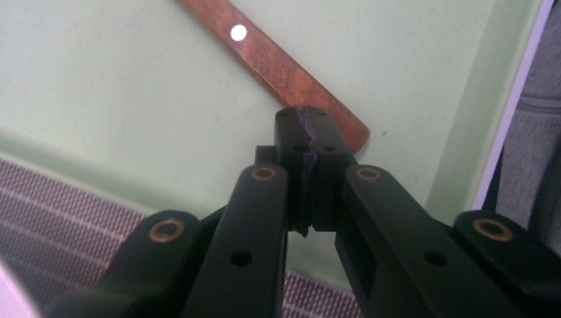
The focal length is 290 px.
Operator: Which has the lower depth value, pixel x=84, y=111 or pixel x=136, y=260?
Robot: pixel x=136, y=260
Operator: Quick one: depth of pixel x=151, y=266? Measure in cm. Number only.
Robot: 5.3
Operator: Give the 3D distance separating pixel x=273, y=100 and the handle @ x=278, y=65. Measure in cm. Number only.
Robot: 1.4
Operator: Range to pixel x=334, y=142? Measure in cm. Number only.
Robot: 8.6
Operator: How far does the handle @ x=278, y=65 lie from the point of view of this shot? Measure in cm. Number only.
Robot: 10.9
